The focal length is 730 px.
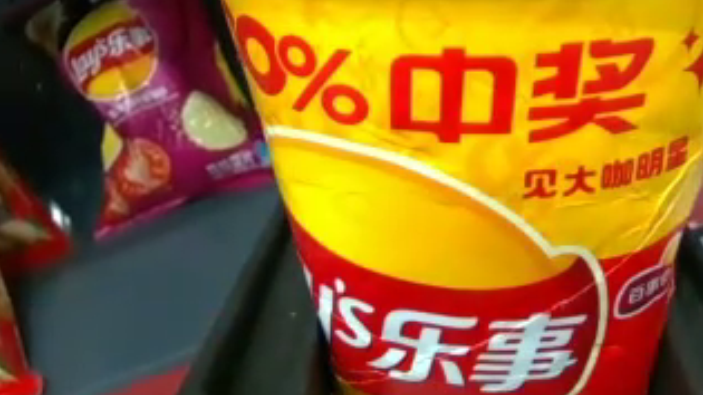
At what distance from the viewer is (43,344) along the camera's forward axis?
54.6cm

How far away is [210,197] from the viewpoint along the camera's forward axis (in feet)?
1.994

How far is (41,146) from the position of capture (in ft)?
2.364

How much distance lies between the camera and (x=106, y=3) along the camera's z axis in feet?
1.960

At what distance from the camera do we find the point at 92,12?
599 mm

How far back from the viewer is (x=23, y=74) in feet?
2.240

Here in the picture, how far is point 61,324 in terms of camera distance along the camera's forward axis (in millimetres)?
555

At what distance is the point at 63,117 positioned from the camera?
70.9 centimetres
